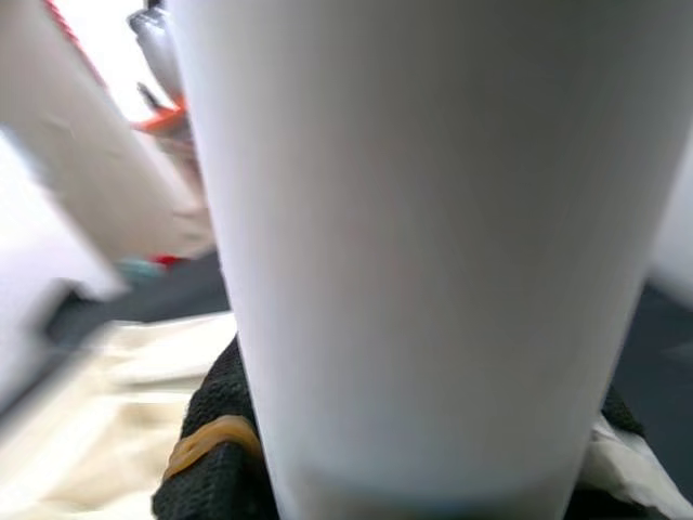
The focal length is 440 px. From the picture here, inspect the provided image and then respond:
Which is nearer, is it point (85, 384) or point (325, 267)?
point (325, 267)

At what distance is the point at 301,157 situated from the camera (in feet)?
0.14

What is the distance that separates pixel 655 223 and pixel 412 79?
0.112ft

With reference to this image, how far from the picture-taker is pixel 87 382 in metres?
0.35

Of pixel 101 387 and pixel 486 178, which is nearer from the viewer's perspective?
pixel 486 178

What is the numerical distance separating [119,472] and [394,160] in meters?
0.28

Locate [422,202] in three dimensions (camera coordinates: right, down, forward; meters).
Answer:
(0.008, -0.005, 0.043)

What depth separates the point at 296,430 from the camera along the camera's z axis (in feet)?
0.20

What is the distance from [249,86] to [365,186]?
1.5 centimetres

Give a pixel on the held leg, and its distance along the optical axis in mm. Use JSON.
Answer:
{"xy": [412, 239], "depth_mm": 44}

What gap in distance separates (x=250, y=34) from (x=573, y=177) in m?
0.03

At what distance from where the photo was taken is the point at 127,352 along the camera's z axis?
1.150 ft

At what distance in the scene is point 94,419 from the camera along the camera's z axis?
30.0 centimetres

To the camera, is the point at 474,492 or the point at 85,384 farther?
the point at 85,384

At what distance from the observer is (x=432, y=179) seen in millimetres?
42

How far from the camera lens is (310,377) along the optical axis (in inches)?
2.21

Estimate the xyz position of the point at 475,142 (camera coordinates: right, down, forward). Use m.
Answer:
(0.012, -0.010, 0.040)

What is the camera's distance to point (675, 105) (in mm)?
42
